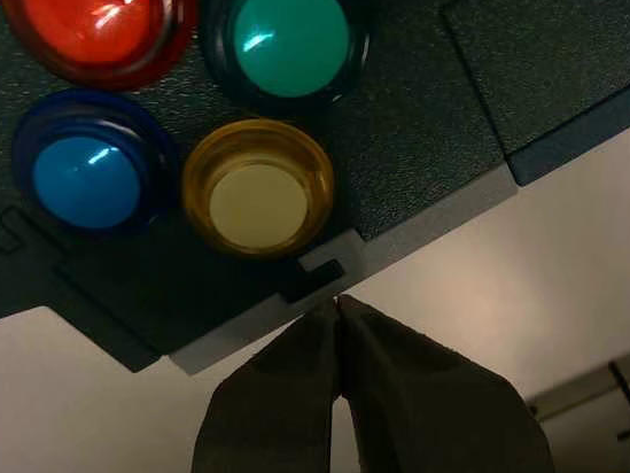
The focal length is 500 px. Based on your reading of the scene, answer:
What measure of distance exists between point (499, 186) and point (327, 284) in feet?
0.157

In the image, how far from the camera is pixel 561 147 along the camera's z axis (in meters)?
0.114

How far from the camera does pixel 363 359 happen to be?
105 mm

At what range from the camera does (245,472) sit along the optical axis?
69mm

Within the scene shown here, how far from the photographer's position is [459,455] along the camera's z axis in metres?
0.070

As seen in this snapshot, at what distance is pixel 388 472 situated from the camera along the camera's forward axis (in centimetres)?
10.3

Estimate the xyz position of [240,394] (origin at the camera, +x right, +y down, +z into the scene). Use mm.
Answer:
(-12, 25, 80)

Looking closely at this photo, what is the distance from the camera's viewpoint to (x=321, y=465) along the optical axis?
2.73 inches

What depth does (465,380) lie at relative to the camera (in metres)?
0.085

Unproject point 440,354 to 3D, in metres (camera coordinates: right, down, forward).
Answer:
(0.024, 0.023, 0.097)

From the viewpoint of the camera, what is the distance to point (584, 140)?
11.4cm

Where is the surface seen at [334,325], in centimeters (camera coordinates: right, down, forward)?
(0.4, 2.1, 11.6)

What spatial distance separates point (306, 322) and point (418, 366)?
31 mm

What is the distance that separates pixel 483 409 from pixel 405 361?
0.020 metres

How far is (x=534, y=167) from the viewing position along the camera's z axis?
4.57 inches
